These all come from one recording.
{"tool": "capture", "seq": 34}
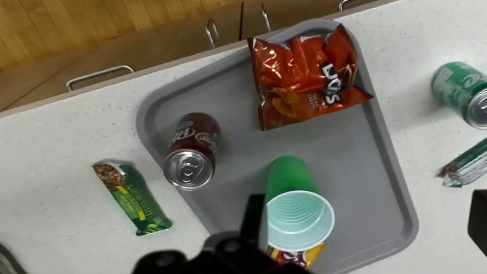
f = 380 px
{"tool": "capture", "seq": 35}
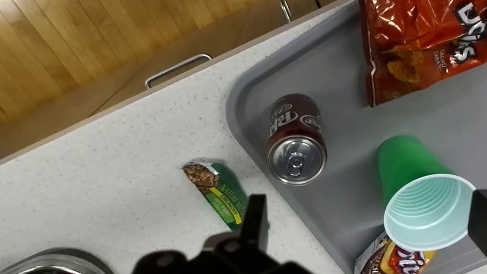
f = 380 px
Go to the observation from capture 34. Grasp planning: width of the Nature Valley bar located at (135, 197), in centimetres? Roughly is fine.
The Nature Valley bar located at (135, 197) measures 4 cm across.
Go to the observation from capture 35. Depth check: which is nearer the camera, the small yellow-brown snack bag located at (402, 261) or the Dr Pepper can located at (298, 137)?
Depth-wise, of the small yellow-brown snack bag located at (402, 261) and the Dr Pepper can located at (298, 137), the nearer is the Dr Pepper can.
